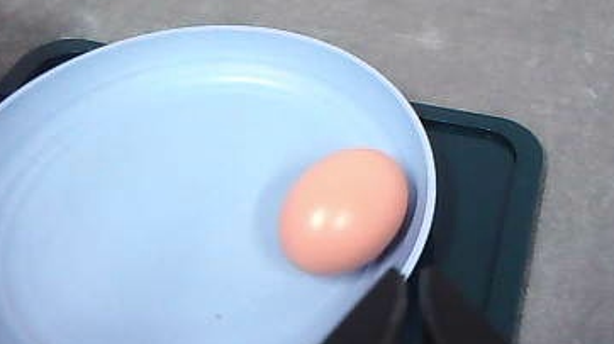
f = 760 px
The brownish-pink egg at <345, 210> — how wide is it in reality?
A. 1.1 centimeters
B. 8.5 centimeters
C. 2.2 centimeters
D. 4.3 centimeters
D
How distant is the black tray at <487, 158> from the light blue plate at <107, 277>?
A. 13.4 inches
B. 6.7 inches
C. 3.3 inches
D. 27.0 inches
B
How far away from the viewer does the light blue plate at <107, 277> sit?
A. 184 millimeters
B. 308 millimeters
B
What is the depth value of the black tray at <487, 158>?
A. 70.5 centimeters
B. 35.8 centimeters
B
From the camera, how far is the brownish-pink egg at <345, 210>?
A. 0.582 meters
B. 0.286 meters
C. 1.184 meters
B
